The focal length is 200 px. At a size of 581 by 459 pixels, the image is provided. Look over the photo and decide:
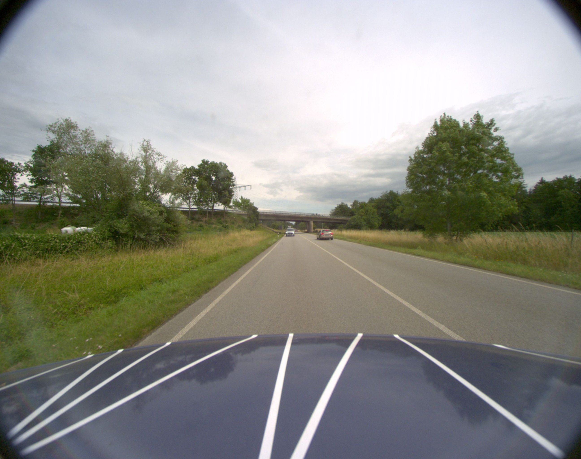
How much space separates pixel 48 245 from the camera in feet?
28.5

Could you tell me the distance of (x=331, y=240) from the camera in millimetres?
26503

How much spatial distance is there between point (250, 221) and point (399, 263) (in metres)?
47.4

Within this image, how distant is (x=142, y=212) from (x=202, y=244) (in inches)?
313

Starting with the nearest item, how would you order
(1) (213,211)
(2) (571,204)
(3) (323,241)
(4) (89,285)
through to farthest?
(4) (89,285), (3) (323,241), (1) (213,211), (2) (571,204)

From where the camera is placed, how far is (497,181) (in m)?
13.4

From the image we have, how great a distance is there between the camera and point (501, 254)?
29.1ft

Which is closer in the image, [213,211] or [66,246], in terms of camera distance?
[66,246]

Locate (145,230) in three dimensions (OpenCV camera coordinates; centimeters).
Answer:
(-886, -10, 1237)

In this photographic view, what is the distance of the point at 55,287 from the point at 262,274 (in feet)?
20.4

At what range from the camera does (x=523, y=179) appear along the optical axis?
1249 centimetres

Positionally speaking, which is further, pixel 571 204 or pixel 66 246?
pixel 571 204

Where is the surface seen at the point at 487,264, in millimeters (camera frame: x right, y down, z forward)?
(8555, 1421, 8895)

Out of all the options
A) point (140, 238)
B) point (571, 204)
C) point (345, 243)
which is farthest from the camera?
point (571, 204)

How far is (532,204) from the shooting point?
69.0 m

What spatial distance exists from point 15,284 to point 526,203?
105m

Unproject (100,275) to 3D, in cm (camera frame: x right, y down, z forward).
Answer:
(-701, 160, 748)

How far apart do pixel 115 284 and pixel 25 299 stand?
188cm

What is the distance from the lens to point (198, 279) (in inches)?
265

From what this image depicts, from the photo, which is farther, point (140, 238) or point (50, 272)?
point (140, 238)

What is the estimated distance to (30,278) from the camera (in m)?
6.83

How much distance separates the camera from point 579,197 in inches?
2325

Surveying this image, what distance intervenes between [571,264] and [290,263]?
10183 mm
